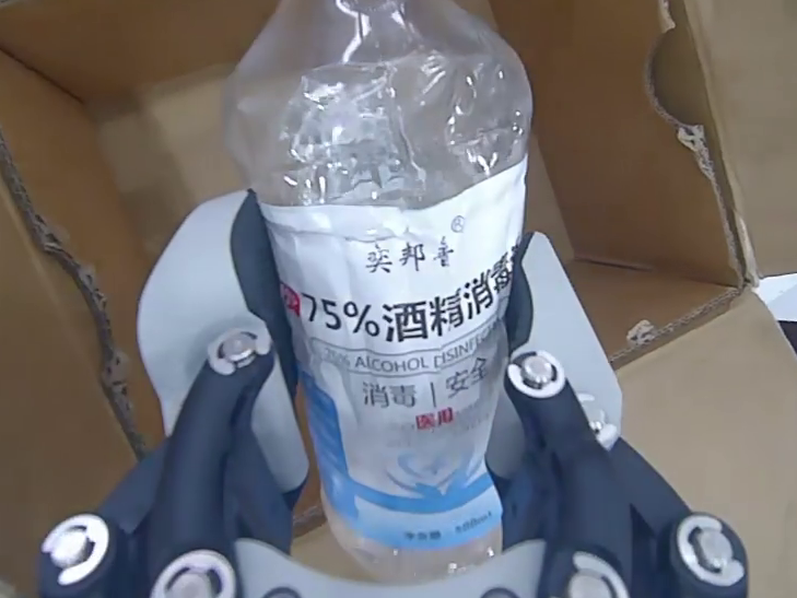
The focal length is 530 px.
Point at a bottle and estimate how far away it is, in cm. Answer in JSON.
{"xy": [384, 100], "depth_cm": 9.4}
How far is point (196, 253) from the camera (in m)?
0.110
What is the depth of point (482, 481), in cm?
13.3
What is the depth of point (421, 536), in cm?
13.4
